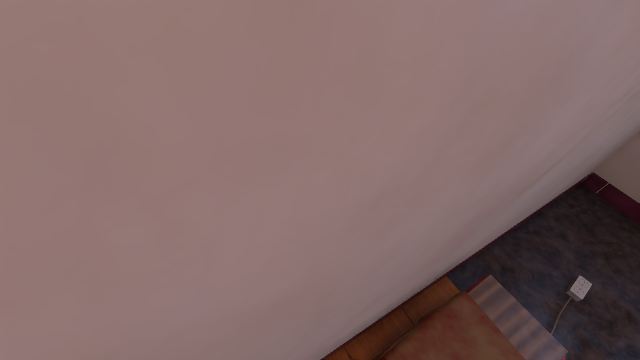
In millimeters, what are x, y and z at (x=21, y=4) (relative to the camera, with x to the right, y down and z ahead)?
(-82, -48, 82)

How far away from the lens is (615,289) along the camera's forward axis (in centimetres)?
138.7

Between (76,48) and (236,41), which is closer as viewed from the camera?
(76,48)

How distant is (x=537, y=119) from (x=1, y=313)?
1.822ft

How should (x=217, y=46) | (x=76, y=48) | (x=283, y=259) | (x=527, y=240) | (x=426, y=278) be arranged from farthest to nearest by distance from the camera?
(x=527, y=240), (x=426, y=278), (x=283, y=259), (x=217, y=46), (x=76, y=48)

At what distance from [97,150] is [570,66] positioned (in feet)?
1.469

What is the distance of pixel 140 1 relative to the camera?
96 mm

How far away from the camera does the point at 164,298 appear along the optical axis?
228mm

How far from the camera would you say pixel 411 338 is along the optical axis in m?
0.969

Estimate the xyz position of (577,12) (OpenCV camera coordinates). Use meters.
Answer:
(0.221, -0.144, 0.257)

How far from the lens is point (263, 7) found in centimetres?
11.7

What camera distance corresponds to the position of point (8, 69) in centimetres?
9.0

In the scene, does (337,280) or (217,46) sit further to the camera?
(337,280)

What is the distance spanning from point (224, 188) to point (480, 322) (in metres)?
1.124

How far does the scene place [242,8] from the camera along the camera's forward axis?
11.3cm

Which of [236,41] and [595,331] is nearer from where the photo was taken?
[236,41]

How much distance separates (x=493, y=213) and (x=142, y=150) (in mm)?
882

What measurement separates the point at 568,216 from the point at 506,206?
1.137 metres

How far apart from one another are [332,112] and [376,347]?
1259 millimetres

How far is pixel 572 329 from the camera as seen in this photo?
1.271m

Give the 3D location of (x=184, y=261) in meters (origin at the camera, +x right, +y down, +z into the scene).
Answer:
(-0.094, 0.057, 0.208)

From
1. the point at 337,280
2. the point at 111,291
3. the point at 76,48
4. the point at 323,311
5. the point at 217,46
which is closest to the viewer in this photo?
the point at 76,48

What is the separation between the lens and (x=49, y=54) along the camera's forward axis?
0.305 ft
